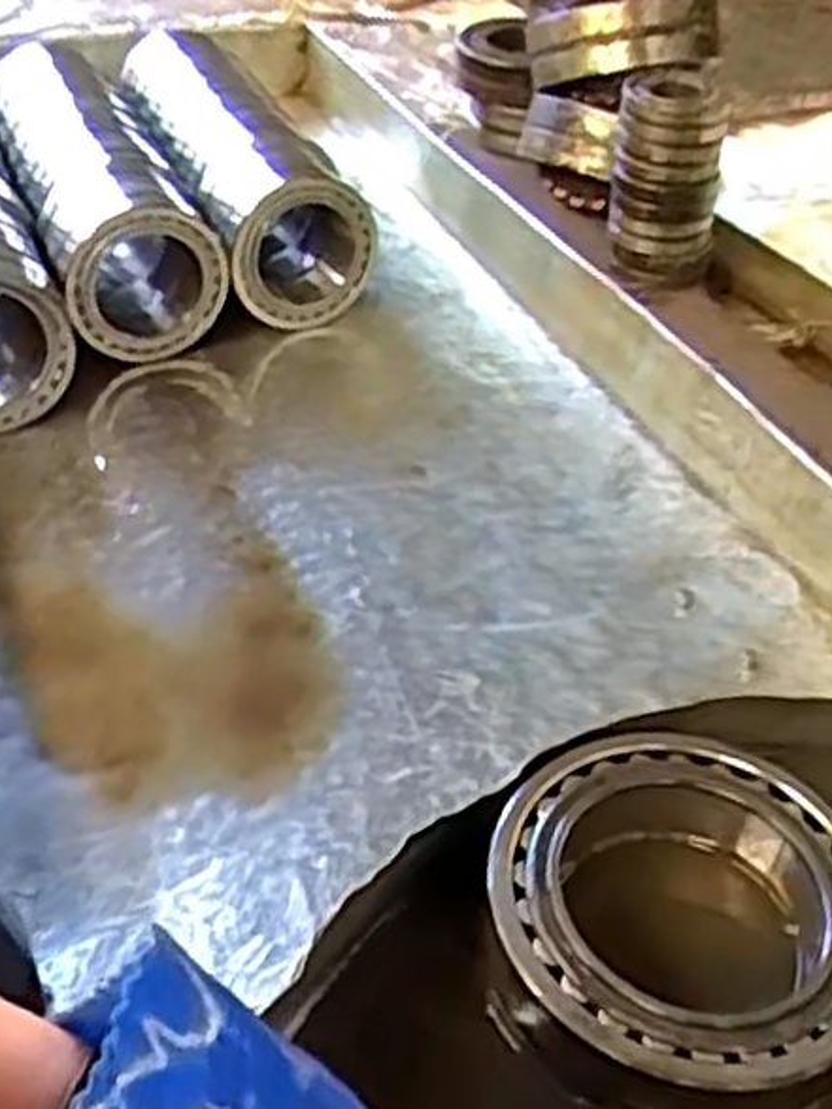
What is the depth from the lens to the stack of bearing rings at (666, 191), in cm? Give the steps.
Opposite edges: (680, 69), (655, 287)
Actual size across the line of sight ≈ 24.0 cm
Size in the image = sqrt((680 - 655)^2 + (287 - 69)^2) = 219 px
Focal length ≈ 1260 px
Depth = focal length * actual size / size in the image = 1260 * 24.0 / 219 = 138.1 cm
